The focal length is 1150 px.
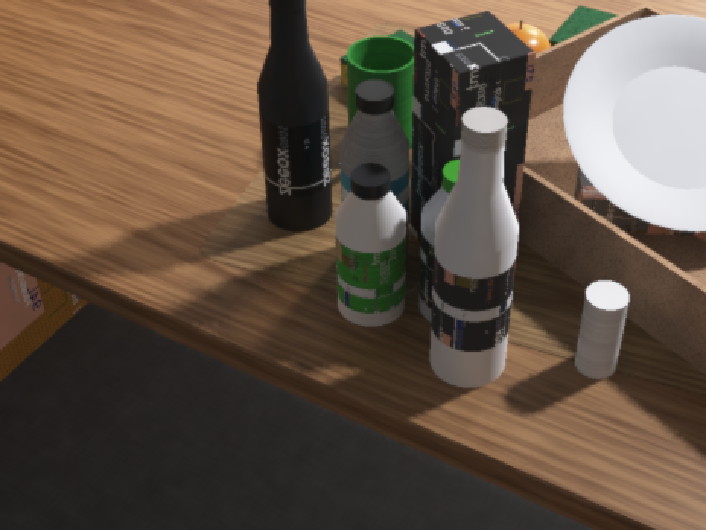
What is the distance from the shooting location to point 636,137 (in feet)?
3.34

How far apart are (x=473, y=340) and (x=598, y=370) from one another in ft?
0.36

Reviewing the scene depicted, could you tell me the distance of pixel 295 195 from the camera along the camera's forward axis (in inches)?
39.74

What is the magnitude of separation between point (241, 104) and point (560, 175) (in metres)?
0.34

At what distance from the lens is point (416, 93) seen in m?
0.93

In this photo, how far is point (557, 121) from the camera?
1.16m

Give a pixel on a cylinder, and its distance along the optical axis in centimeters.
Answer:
(601, 329), 86.3 centimeters

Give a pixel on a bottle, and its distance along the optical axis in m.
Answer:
(294, 116), 0.954 m

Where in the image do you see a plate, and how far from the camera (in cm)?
(685, 122), 102.4 cm

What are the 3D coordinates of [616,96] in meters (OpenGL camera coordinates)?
(0.238, 0.152, -1.033)

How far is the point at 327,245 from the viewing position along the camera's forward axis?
1.02 metres

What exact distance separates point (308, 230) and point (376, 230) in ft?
0.55

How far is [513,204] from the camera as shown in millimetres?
966

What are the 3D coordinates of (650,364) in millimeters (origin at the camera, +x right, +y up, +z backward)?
(236, -79, -909)

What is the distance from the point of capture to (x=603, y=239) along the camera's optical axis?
0.93m

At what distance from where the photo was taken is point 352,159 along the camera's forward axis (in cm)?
91.2
